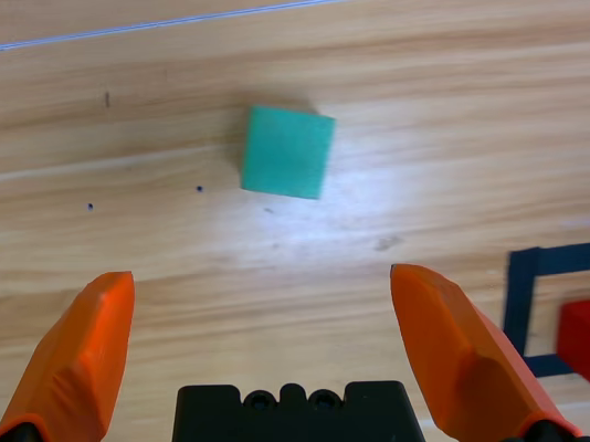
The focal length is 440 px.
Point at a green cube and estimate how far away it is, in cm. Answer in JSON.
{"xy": [287, 140], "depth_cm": 20.9}
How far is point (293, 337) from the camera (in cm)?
29.7
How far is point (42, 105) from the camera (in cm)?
24.0
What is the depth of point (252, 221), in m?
0.266
